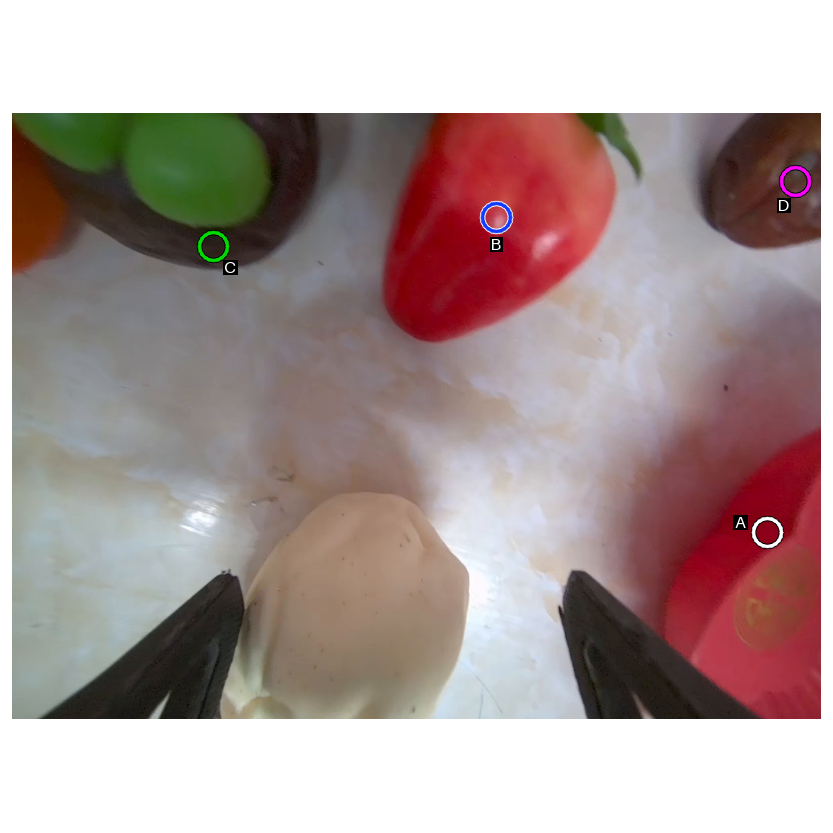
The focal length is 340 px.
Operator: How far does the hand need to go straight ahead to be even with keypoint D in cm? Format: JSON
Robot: {"result_cm": 7.3}
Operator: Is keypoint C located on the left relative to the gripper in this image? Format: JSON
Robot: {"result": true}
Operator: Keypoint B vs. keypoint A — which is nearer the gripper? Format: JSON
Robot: {"result": "keypoint B"}
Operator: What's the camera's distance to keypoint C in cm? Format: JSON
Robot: {"result_cm": 8.0}
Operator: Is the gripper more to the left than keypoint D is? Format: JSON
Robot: {"result": true}
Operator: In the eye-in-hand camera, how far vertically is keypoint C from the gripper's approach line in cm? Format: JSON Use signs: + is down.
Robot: {"down_cm": -8.3}
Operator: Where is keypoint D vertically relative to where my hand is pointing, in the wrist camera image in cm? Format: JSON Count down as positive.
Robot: {"down_cm": -9.9}
